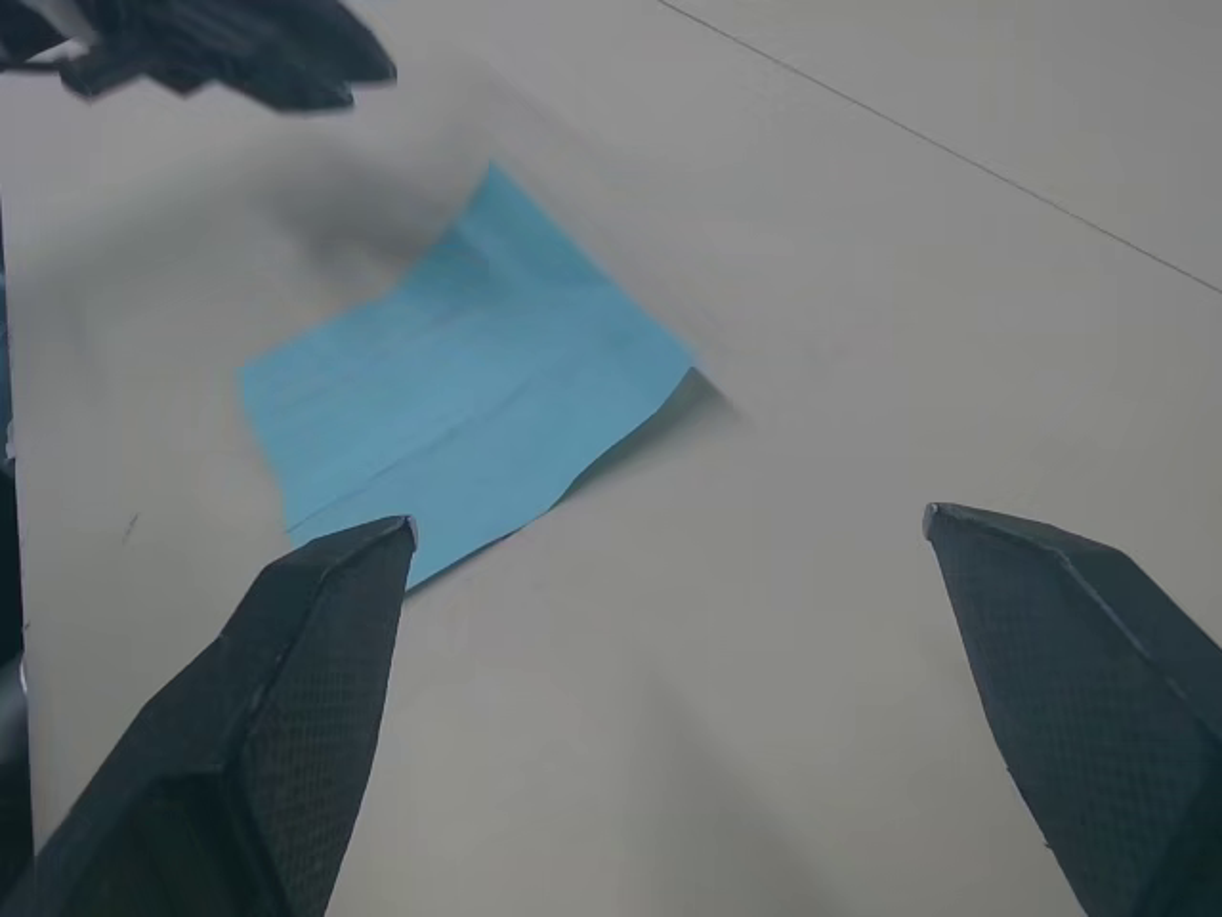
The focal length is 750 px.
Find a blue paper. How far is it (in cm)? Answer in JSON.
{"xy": [451, 402], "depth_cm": 24.7}
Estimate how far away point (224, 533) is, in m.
0.234
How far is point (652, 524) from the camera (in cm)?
20.7
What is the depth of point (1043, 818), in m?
0.077
